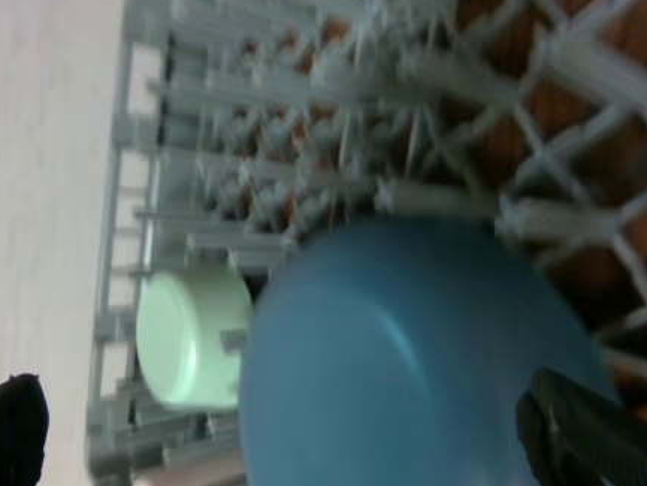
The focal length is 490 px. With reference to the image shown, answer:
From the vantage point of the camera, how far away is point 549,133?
0.846 ft

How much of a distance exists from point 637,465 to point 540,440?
21 mm

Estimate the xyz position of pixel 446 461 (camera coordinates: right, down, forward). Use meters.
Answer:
(0.043, 0.077, 0.178)

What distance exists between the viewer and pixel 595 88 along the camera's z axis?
23.5 centimetres

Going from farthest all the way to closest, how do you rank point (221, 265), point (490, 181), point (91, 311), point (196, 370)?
point (91, 311), point (221, 265), point (196, 370), point (490, 181)

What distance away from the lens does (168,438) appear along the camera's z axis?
1.611ft

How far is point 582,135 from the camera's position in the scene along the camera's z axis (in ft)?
0.795

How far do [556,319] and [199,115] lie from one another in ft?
1.160

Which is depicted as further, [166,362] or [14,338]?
[14,338]

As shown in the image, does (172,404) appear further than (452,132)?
Yes

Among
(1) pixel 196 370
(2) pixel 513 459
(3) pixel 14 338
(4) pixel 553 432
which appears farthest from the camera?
(3) pixel 14 338

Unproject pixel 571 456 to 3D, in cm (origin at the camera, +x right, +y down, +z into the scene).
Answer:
(4.0, 3.5, 8.3)

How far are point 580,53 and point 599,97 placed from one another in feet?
0.080

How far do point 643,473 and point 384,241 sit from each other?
149 millimetres

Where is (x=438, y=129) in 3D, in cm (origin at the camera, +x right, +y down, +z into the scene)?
(6.9, -6.9, 30.1)

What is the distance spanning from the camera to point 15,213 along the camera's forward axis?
1.659ft

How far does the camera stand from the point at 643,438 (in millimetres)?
73

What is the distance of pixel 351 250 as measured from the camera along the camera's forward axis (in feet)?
0.717

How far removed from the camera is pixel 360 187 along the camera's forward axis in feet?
1.003

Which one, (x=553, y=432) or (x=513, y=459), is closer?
(x=553, y=432)

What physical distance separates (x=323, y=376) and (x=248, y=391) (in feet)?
0.204

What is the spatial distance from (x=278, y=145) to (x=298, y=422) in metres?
0.225

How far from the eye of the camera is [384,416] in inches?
7.73
